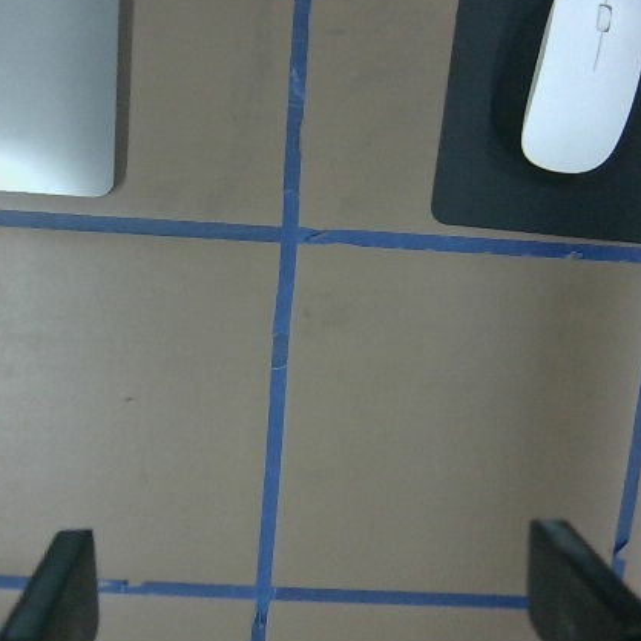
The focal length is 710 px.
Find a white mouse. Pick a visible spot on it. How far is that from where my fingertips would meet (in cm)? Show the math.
Where the fingertips would meet: pixel (307, 540), depth ≈ 16.0 cm
White mouse: pixel (585, 71), depth ≈ 39.9 cm
Forward = object depth - fingertip depth = 39.9 - 16.0 = 23.9 cm
Right of the fingertips ≈ 17.3 cm
Down from the fingertips ≈ -17.7 cm
Distance = √(forward² + right² + down²) = √(23.9² + 17.3² + (-17.7)²) = 34.4 cm
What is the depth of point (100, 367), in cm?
44.5
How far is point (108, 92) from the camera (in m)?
0.410
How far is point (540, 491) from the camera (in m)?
0.470
